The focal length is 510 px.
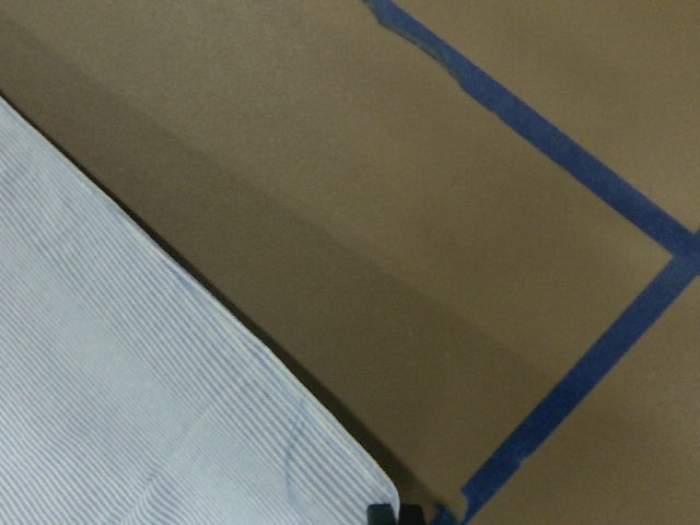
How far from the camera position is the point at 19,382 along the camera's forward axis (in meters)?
0.217

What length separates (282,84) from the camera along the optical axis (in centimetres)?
20.2

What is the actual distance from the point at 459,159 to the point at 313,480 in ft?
0.421

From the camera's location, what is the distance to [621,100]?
0.182m

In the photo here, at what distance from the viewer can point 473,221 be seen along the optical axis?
0.622ft

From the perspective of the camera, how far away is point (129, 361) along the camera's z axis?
0.207m

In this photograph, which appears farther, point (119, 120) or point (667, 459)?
point (119, 120)

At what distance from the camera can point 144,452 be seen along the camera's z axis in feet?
0.659

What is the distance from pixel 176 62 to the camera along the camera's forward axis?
21.0 cm

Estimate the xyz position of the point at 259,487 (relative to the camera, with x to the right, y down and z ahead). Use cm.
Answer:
(-3.3, 8.3, 18.4)

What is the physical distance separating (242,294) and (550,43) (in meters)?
0.151

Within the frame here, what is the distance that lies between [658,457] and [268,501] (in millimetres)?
140

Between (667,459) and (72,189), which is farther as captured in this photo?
(72,189)

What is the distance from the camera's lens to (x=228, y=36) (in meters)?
0.206

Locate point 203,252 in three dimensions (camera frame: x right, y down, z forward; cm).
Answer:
(-6.0, -0.4, 20.6)

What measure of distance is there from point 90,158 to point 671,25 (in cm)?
23.1

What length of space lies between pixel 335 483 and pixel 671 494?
0.118m

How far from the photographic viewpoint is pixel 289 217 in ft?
0.659

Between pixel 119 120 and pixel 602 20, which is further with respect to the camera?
pixel 119 120

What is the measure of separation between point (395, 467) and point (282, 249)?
0.309 ft

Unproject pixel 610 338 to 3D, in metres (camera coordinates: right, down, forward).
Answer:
(0.093, 0.028, 0.181)
